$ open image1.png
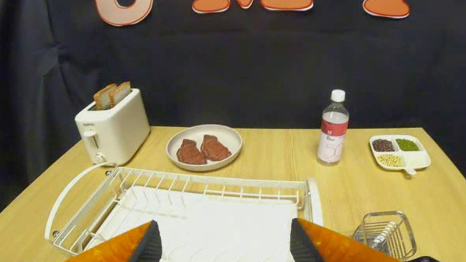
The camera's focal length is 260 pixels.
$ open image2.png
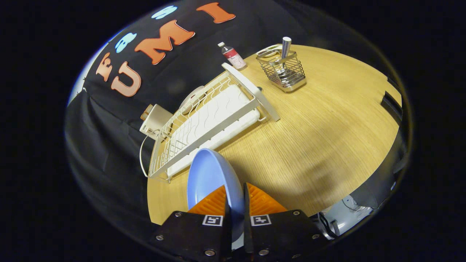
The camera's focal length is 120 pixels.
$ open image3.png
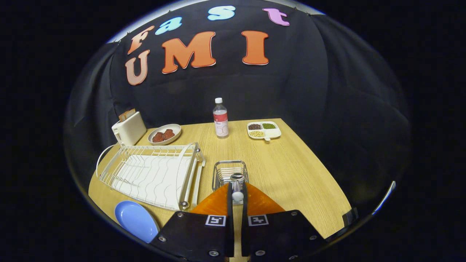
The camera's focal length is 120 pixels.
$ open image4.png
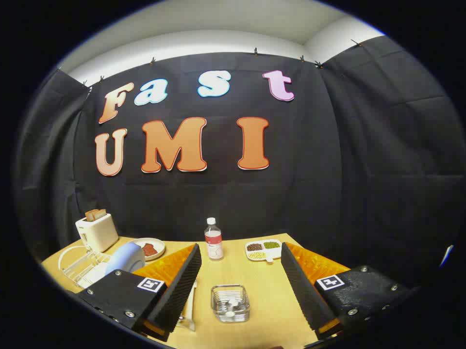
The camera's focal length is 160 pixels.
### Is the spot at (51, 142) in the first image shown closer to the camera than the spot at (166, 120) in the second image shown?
no

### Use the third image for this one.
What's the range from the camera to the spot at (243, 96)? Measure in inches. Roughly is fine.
27

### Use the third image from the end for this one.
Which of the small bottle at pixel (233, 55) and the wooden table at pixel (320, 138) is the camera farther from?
small bottle

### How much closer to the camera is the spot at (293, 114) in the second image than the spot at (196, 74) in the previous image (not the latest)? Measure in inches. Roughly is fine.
15

